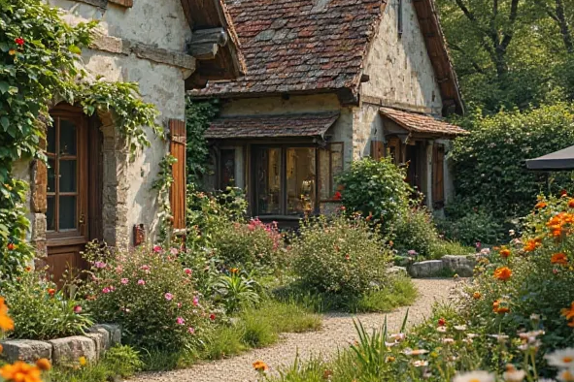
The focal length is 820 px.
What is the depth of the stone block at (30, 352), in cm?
632.4
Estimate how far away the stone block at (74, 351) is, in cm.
664.8
